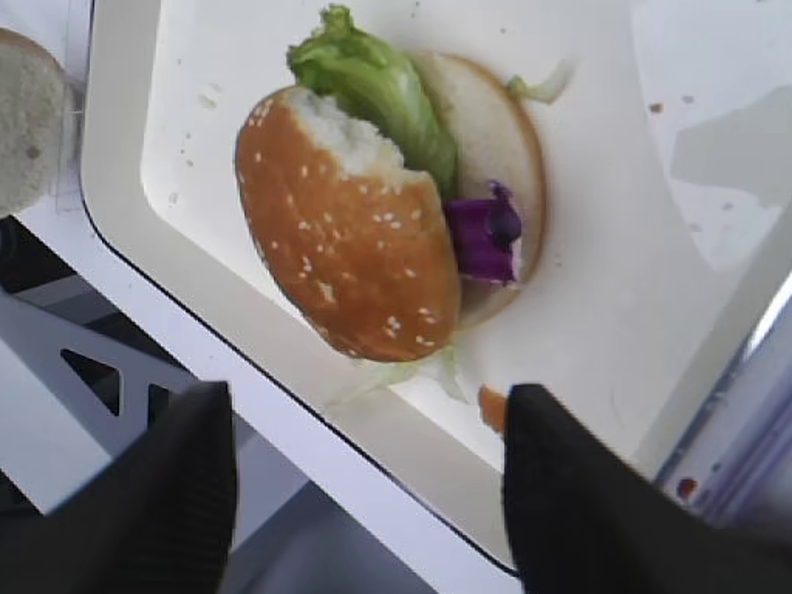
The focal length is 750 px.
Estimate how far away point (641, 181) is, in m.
0.20
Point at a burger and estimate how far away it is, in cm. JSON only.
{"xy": [392, 180], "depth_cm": 18.3}
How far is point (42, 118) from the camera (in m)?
0.34
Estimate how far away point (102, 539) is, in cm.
7.5
